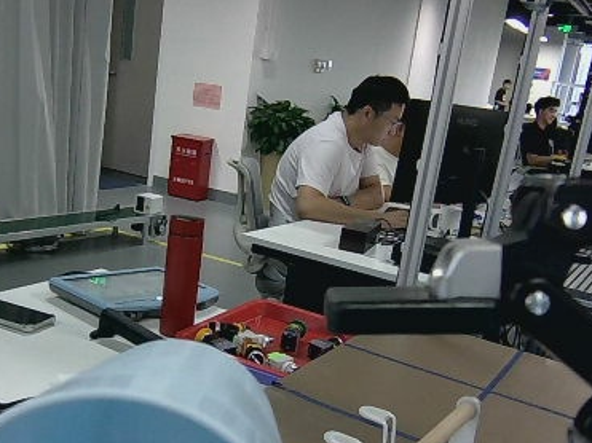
### How far does the surface at <107, 372> lie from the point of view of this shot, in inches? Number only.
6.8

### From this vantage point, how far off is the surface at <581, 349>, in inches? Number only.
6.6

### The surface at <8, 427> is how far from the camera, in inches? Number only.
6.3

### Please tell me the depth of the surface at <410, 222> as seen from the camera. Give it in inches. Number only.
53.1

### The surface at <58, 338> is how far from the camera, in inches? Number only.
48.9

### Estimate the camera's range to the surface at <493, 388>. Give it in inches. Number only.
44.5

### What's the z-distance of the surface at <513, 432> from the camera, in inches? Number only.
38.8

